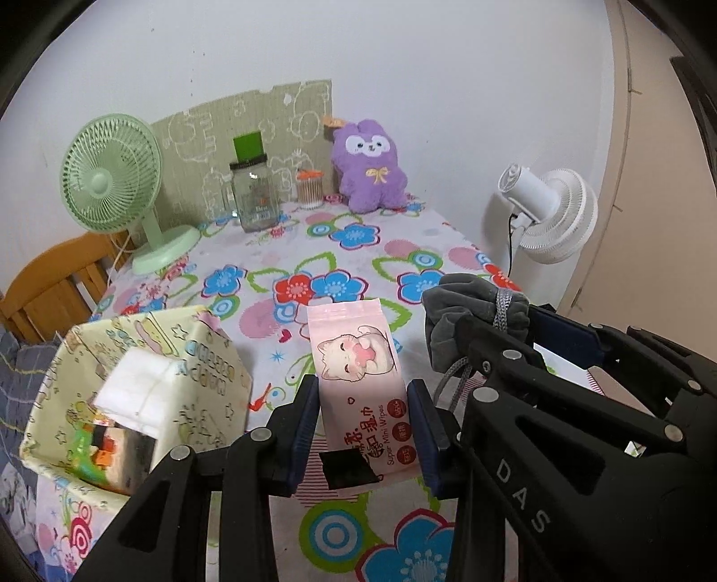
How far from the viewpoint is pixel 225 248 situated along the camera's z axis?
449 mm

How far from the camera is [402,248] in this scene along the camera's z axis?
1.332ft

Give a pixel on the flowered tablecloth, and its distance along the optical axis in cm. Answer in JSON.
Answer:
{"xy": [341, 251], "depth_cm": 40.7}

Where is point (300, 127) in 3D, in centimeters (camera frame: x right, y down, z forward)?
(-13.2, -40.4, 49.3)

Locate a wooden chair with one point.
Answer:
(49,291)

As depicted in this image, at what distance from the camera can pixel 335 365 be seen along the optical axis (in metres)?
0.12

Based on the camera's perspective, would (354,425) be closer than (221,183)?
Yes

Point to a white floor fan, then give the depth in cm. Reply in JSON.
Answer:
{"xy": [556, 215], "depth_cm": 53.8}

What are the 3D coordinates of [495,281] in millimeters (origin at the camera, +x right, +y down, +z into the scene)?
(179, -41, 337)

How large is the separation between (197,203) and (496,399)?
69.0 centimetres

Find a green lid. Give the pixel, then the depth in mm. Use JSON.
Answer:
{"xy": [248, 146], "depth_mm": 387}

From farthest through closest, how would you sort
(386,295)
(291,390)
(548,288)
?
(548,288) → (386,295) → (291,390)

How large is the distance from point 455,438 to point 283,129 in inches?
24.85

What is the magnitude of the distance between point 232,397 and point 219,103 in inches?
23.05

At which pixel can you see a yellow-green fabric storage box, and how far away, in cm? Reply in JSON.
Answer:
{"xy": [217, 373], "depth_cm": 17.2}

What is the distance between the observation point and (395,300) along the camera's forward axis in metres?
0.32

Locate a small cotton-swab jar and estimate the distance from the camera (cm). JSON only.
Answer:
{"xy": [310, 188], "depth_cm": 51.6}

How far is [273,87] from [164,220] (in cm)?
40.3

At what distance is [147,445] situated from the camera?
0.14 meters

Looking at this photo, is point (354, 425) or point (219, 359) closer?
point (354, 425)

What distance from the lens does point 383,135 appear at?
497 mm

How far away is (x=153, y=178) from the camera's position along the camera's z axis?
12.34 inches

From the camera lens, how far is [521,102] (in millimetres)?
516
